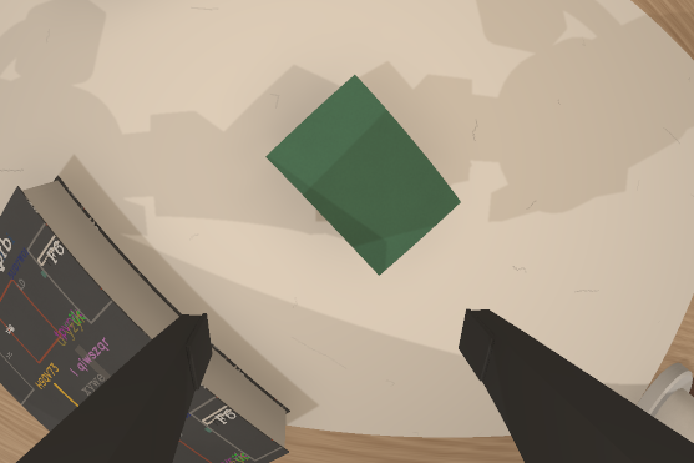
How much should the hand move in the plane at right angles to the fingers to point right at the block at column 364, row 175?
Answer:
0.4 inches to the right, then 1.6 inches up
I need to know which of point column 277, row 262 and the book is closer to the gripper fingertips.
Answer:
point column 277, row 262
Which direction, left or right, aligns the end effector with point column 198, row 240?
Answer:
left
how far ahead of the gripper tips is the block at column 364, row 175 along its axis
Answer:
1.5 inches
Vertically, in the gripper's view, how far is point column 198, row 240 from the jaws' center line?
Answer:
0.2 inches up
